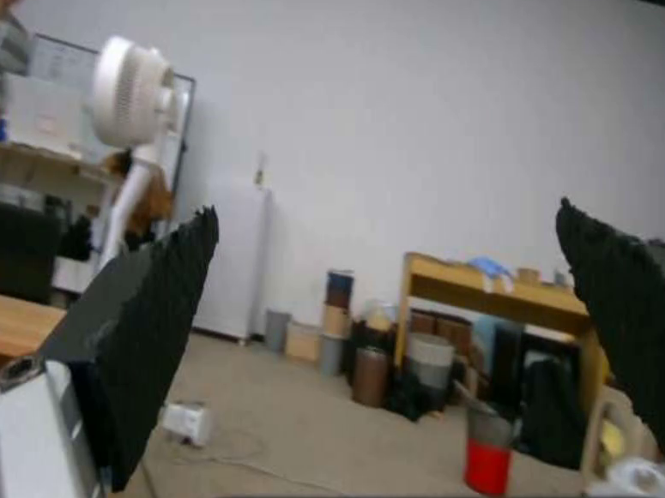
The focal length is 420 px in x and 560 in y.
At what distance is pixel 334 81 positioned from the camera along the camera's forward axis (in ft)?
13.153

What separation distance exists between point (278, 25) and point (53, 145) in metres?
2.524

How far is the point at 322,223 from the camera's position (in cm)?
392.5

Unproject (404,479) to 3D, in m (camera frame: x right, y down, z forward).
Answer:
(0.297, 0.708, 1.727)

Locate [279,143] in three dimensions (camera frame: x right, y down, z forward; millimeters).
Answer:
(-502, -763, 3971)

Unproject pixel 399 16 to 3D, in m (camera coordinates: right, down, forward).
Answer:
(0.668, -1.749, 4.052)

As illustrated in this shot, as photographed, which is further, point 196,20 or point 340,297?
point 196,20

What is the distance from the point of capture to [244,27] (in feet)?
13.250

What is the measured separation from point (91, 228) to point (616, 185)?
442.7 centimetres

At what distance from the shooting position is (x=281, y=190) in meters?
3.943

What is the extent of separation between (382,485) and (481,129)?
10.148 feet

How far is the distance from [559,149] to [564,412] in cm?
231.6

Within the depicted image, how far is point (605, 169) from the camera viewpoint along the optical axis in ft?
12.951

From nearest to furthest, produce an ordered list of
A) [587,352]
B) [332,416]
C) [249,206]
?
[332,416], [587,352], [249,206]

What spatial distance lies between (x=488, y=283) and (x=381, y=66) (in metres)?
2.051

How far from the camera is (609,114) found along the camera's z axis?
3.980 metres

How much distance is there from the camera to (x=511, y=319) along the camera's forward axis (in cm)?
314.5

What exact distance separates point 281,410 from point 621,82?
4.124 m

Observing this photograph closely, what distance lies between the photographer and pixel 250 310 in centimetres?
366.2

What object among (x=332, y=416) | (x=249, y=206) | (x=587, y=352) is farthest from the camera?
(x=249, y=206)

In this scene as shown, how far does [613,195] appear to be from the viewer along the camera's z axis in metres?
3.931

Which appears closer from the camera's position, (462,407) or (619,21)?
(462,407)

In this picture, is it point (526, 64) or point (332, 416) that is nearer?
point (332, 416)
